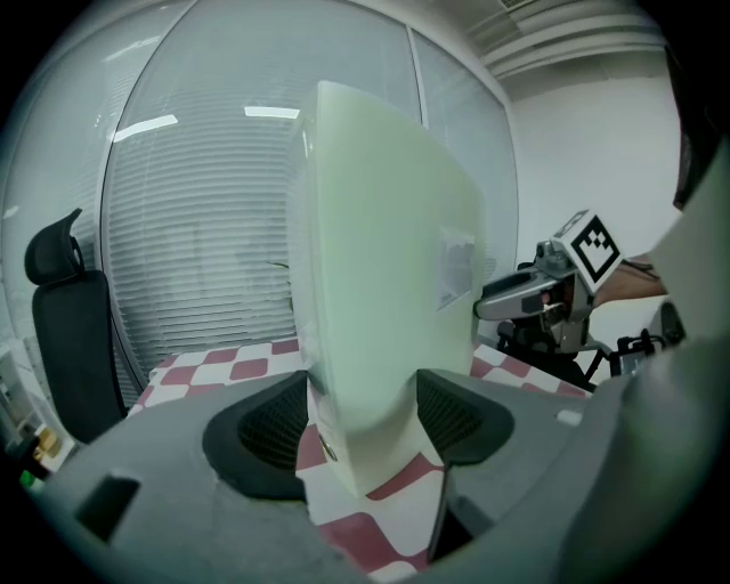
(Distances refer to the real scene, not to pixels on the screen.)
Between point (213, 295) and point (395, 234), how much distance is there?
0.519 m

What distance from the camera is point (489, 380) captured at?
11.13 inches

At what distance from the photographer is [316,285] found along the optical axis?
0.062 metres

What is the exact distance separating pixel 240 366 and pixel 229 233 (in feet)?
1.094

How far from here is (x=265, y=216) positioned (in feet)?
1.313

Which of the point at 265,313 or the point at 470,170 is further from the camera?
the point at 470,170

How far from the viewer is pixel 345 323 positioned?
69 mm

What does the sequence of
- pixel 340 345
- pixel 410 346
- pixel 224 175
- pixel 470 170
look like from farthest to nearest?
pixel 470 170
pixel 224 175
pixel 410 346
pixel 340 345

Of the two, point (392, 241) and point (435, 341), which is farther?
point (435, 341)

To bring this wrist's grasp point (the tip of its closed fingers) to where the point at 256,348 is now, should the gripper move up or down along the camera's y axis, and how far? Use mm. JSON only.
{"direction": "down", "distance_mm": 103}

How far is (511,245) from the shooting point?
1061 millimetres

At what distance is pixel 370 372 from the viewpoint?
0.080m

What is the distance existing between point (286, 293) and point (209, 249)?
0.805 feet

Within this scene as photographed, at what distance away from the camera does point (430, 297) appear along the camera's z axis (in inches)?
4.04

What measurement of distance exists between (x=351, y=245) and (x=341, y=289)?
0.058ft

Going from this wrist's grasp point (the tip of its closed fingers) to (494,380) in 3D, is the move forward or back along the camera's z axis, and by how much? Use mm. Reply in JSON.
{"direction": "forward", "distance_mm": 170}

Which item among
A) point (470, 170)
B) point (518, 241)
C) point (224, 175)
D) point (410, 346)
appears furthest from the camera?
point (518, 241)

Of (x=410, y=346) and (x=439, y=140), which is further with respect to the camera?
(x=439, y=140)

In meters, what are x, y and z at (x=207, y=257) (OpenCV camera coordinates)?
(-0.413, -0.086, 0.350)

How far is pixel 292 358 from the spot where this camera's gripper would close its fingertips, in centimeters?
33.7

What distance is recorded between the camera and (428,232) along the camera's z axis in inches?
3.80

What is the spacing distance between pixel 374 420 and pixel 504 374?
1.226ft

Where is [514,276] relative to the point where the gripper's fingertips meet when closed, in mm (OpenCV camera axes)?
(213, -73, 98)

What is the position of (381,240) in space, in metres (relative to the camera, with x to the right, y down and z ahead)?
(0.007, -0.023, 0.076)

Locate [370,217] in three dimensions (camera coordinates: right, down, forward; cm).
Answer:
(0.2, -3.1, 7.1)

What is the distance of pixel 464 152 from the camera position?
66.5 centimetres
